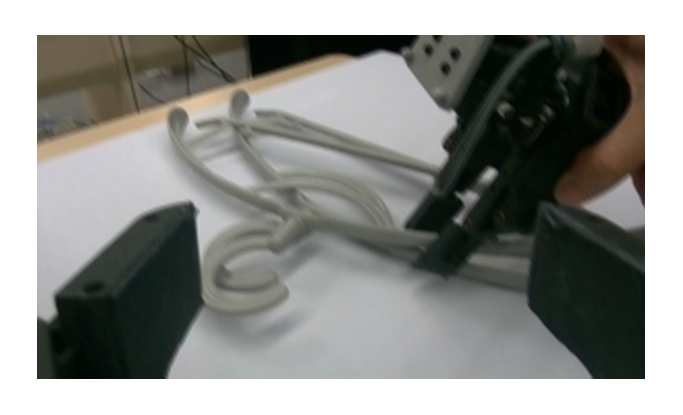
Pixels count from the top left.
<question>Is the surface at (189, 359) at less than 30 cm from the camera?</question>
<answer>Yes.</answer>
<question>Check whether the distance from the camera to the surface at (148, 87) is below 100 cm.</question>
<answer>No.</answer>
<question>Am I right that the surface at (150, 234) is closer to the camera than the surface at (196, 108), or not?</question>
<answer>Yes.</answer>
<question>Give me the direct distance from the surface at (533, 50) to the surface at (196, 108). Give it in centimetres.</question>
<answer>Approximately 45.8 cm.</answer>
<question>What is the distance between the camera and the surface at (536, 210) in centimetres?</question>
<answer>Approximately 22.2 cm.</answer>
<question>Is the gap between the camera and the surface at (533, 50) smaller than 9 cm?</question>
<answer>No.</answer>
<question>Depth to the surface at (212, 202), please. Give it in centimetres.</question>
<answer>Approximately 35.0 cm.</answer>
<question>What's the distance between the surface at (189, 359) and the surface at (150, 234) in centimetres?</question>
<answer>Approximately 17.2 cm.</answer>
